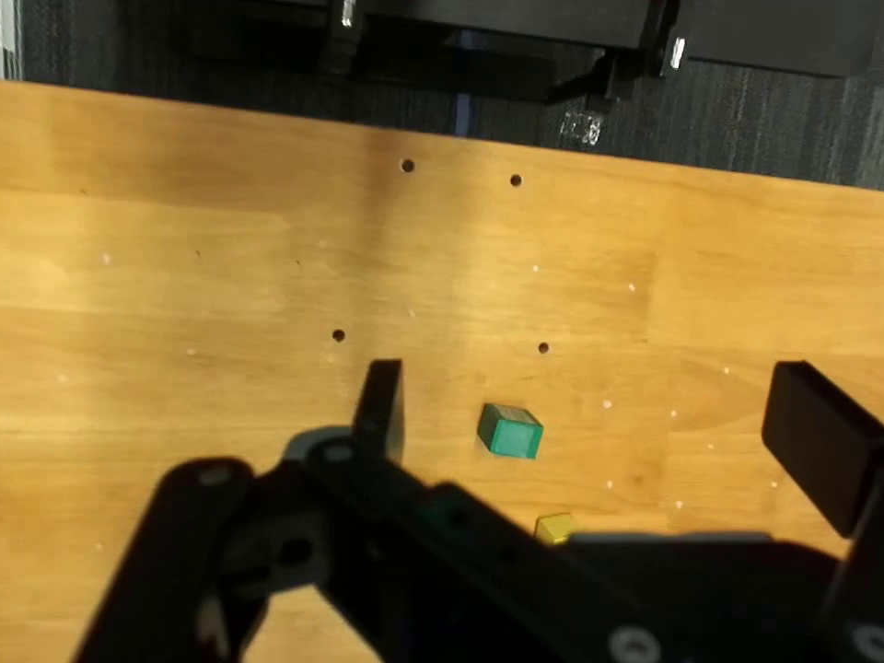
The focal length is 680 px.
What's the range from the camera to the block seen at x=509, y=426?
51.9 cm, roughly.
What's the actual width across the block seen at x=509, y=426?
About 5.0 cm.
